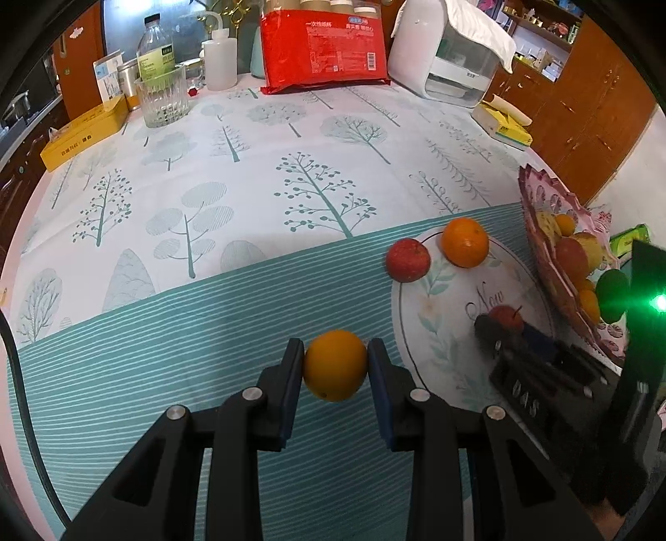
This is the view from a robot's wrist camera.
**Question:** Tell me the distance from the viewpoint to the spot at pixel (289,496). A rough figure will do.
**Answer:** Approx. 4 inches.

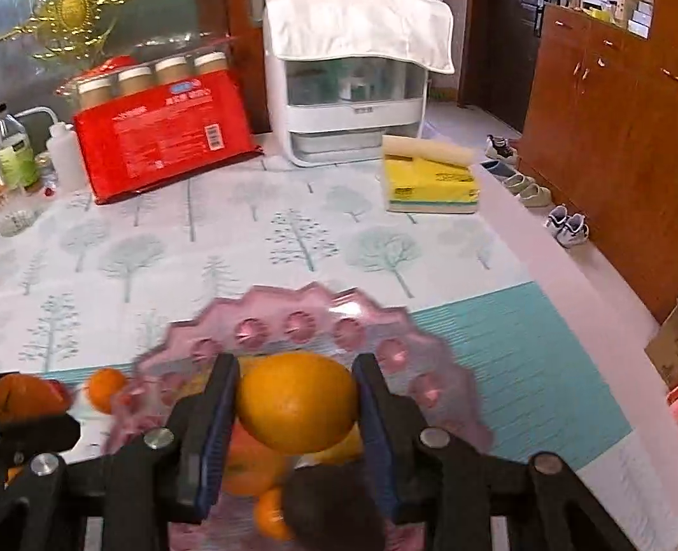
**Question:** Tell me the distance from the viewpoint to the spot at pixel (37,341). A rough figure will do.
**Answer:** Approx. 14 inches.

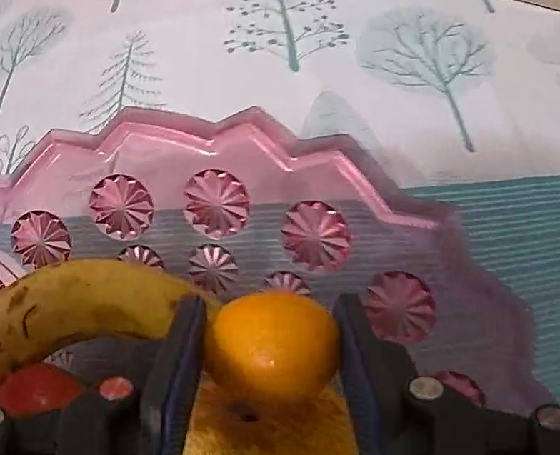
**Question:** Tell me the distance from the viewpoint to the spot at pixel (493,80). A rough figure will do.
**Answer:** Approx. 10 inches.

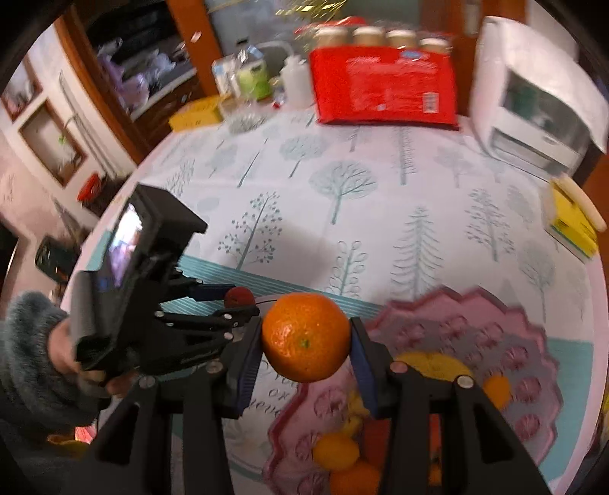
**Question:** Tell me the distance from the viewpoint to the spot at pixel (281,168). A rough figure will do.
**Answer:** Approx. 14 inches.

